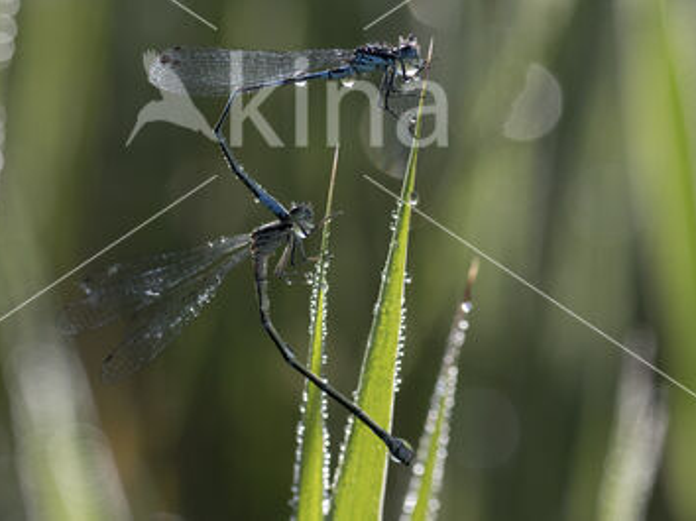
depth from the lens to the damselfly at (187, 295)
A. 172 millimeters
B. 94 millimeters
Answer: A.
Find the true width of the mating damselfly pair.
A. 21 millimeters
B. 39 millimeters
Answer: B.
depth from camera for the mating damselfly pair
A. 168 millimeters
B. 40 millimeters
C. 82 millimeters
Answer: A.
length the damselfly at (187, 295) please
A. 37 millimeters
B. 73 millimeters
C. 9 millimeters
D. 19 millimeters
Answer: A.
